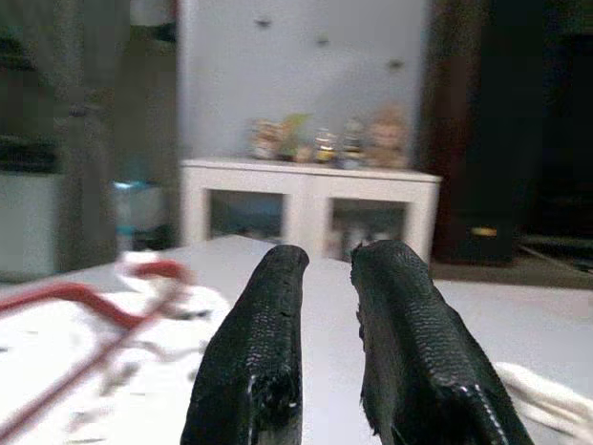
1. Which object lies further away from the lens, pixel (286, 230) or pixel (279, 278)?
pixel (286, 230)
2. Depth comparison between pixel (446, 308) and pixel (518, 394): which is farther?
That's pixel (518, 394).
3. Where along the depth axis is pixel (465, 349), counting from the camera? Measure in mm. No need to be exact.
Somewhere near 60mm.
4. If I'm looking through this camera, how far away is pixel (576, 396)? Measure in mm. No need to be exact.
Around 382mm.
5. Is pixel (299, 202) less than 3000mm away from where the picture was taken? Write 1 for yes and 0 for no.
1
